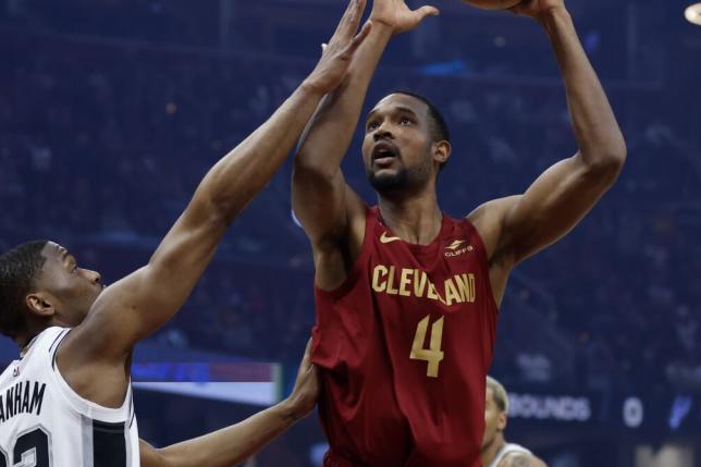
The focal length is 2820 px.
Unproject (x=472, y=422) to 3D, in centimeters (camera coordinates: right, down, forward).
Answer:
(36, 56, 840)

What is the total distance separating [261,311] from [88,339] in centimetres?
4098

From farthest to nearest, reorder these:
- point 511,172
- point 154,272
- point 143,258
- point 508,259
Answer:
point 511,172 > point 143,258 > point 508,259 > point 154,272

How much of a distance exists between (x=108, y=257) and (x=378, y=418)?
3889 cm

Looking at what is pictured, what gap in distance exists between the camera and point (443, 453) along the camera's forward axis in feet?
27.0

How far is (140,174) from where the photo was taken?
51082 millimetres

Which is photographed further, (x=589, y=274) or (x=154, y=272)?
(x=589, y=274)

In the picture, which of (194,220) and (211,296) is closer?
(194,220)

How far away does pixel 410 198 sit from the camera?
29.1ft

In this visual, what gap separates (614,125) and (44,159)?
41.2 metres

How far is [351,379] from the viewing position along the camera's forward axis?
8.29m

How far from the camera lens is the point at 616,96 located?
2412 inches

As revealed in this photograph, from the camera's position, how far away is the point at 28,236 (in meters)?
45.7

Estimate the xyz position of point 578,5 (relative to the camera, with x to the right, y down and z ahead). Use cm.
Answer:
(511, -510, 6317)

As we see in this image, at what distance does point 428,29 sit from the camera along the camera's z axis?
6183 cm

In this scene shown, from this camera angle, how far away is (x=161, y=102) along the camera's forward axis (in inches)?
2139

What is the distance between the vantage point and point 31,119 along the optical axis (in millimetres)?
50460

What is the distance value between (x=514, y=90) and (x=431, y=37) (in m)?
2.53

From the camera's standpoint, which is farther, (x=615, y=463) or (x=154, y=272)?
(x=615, y=463)

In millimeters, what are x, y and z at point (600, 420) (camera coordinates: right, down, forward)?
(4250, 3185, 48043)

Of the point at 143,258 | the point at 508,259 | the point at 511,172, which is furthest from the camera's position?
the point at 511,172

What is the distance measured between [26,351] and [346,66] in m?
1.25

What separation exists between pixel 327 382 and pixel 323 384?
41 millimetres
